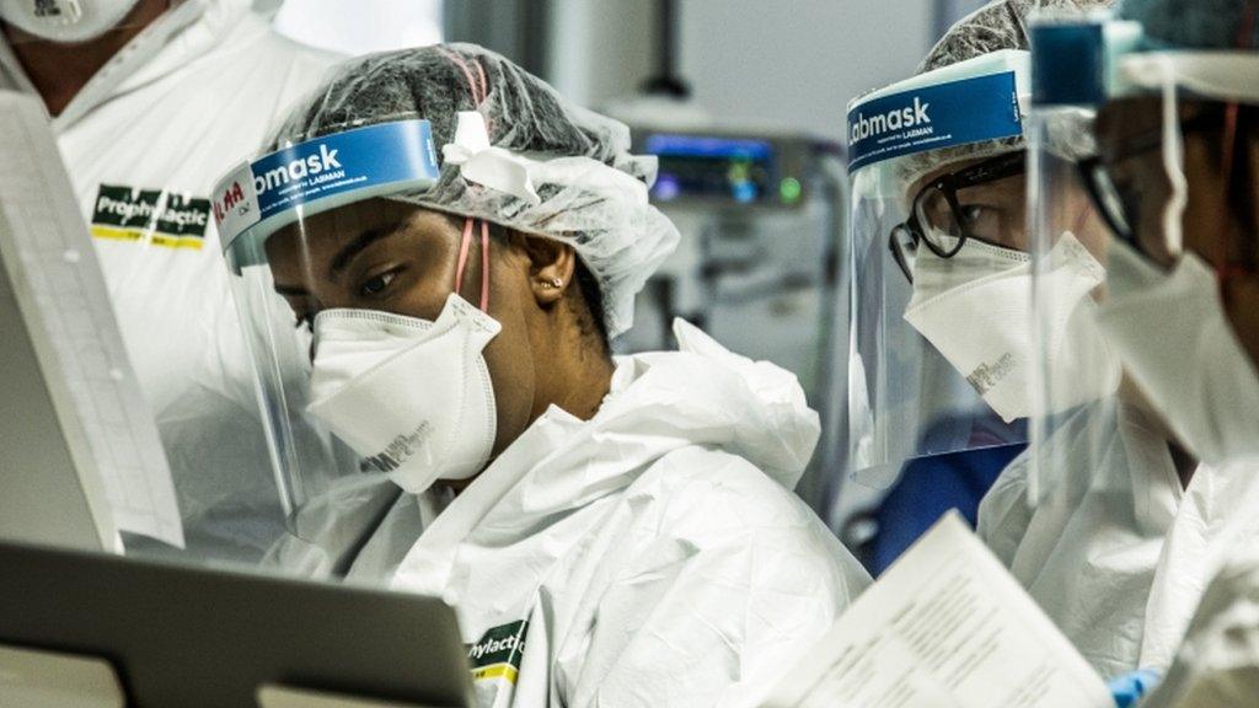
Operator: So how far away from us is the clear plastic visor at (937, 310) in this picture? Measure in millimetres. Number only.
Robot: 1561
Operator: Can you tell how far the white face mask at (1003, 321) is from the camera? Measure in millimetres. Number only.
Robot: 1526
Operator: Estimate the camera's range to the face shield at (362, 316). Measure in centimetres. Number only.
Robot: 161.1
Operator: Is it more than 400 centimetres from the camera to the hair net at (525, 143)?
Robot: no
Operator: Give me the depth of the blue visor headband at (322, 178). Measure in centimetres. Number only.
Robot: 159.3
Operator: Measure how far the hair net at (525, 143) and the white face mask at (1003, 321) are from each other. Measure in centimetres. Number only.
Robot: 33.7
